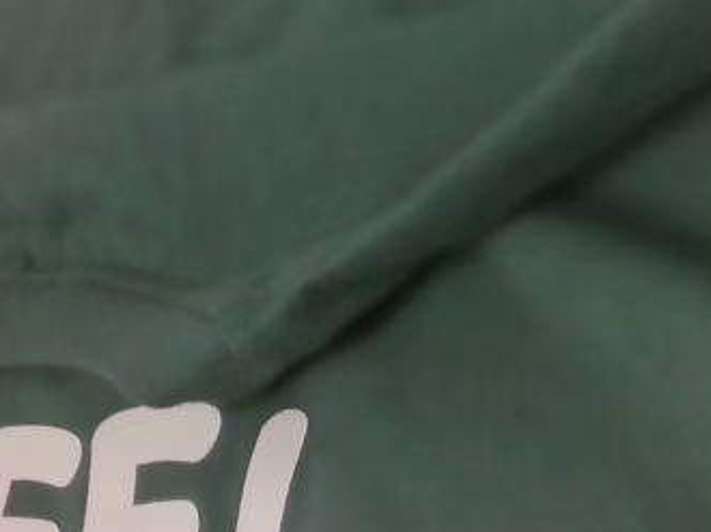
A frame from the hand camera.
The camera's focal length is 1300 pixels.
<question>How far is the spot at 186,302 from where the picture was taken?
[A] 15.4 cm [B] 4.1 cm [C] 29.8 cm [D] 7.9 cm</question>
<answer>[C] 29.8 cm</answer>
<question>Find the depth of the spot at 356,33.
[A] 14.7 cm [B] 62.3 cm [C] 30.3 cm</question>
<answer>[C] 30.3 cm</answer>
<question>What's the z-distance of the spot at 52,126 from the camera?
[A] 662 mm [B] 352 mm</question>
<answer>[B] 352 mm</answer>
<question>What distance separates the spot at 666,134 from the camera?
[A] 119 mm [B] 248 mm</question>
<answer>[B] 248 mm</answer>
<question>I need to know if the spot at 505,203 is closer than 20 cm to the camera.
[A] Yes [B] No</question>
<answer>[B] No</answer>
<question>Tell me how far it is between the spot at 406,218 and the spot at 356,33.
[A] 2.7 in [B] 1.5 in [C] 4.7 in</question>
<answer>[A] 2.7 in</answer>
